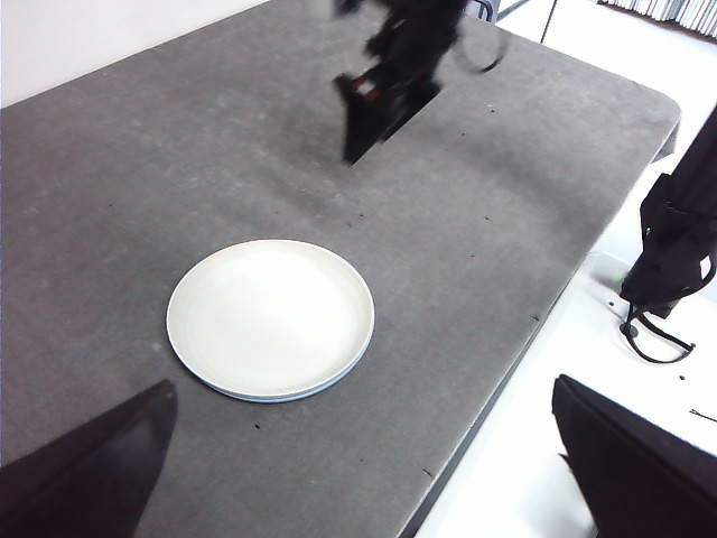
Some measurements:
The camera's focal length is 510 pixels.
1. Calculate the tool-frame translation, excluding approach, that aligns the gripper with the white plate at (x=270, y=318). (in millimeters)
left 103 mm and down 166 mm
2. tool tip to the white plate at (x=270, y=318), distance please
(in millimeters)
428 mm
